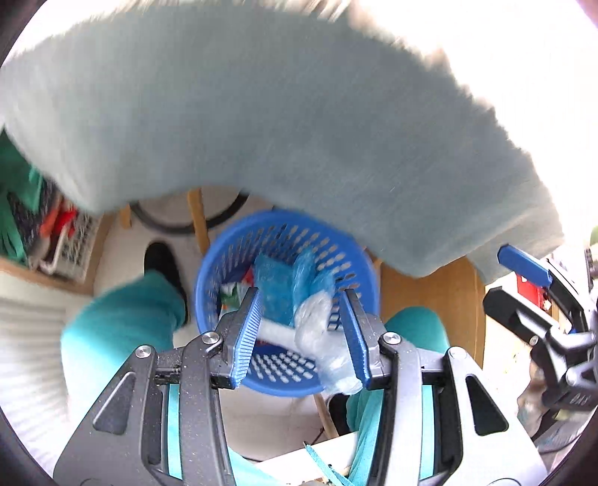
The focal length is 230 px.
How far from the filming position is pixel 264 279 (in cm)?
38.3

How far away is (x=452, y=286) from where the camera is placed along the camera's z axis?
44.6 cm

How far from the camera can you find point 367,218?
0.21m

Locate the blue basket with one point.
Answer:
[221,257]

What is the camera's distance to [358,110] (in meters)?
0.10

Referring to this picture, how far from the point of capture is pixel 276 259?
0.40m

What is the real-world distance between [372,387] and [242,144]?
14.9 centimetres

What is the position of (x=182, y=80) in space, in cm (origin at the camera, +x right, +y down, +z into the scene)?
(-5.7, -7.6, 8.3)

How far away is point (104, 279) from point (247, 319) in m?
0.69

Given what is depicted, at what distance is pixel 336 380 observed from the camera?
227 mm

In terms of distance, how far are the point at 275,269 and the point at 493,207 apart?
324mm

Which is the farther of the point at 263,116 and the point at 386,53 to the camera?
the point at 263,116

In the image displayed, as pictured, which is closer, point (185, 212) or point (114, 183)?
point (114, 183)

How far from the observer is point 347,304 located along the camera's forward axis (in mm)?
102

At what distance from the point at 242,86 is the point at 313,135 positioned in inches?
2.02

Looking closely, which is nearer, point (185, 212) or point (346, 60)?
point (346, 60)

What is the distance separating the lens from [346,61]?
0.07 metres

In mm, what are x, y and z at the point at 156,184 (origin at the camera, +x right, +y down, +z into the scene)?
(-132, -49, 180)
